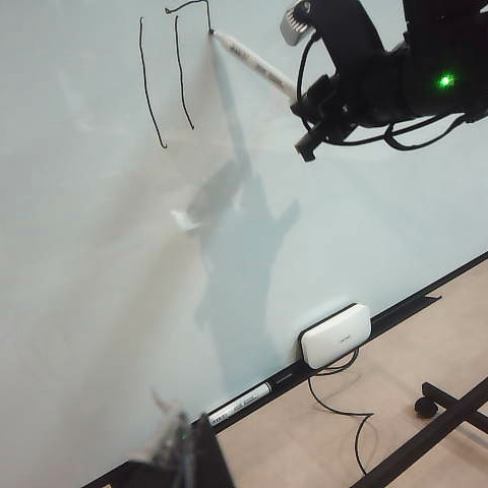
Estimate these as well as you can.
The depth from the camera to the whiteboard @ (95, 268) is 0.513 m.
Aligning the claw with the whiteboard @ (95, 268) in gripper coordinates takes 0.150 m to the left and 0.192 m down.
